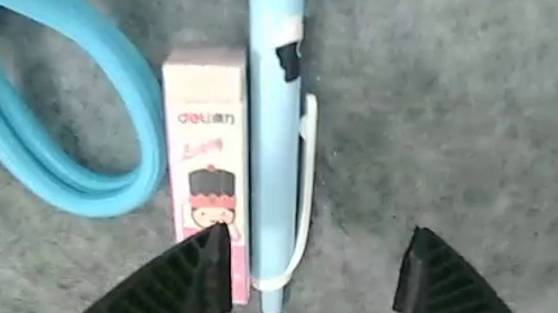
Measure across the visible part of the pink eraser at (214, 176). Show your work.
Real span ≈ 1.7 cm
Edges: (169, 178), (246, 175)
Apparent span = √((246 − 169)² + (178 − 175)²) = 77 px
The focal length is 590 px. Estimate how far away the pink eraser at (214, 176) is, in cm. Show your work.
Depth = focal length × real span / apparent span = 590 × 1.7 / 77 = 13.0 cm
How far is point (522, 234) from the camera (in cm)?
14.5
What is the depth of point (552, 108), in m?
0.131
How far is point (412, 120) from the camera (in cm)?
13.4
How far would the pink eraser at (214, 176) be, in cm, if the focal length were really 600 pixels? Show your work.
Depth = focal length × real span / apparent span = 600 × 1.7 / 77 = 13.2 cm
